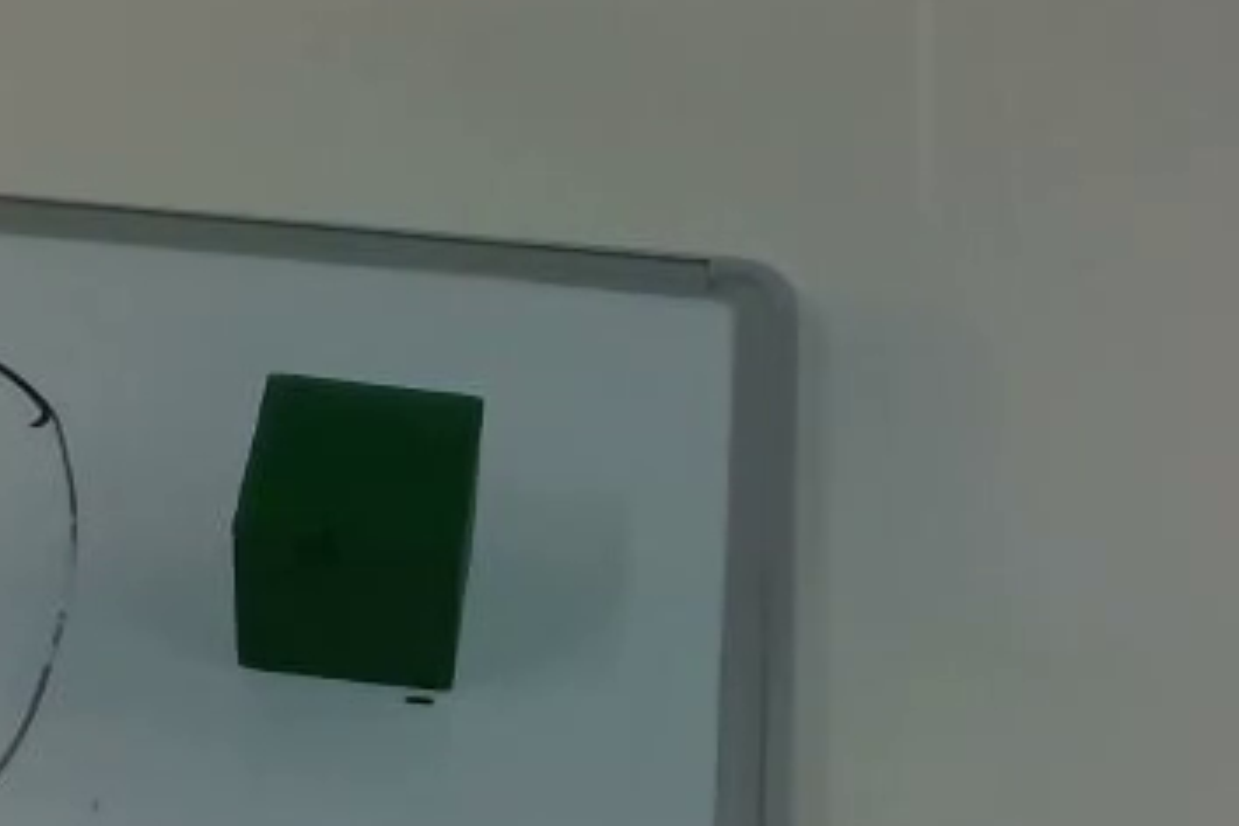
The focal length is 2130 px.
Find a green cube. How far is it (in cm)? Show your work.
Position in the image: (355, 516)
Endpoints: (336, 678), (370, 386)
Span in the image = √((370 - 336)² + (678 - 386)²) = 294 px
True span ≈ 6.6 cm
Distance from the camera = focal length · true span / span in the image = 2130 · 6.6 / 294 = 47.8 cm
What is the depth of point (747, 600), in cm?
50.0
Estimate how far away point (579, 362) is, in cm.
55.6
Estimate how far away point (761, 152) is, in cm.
62.0
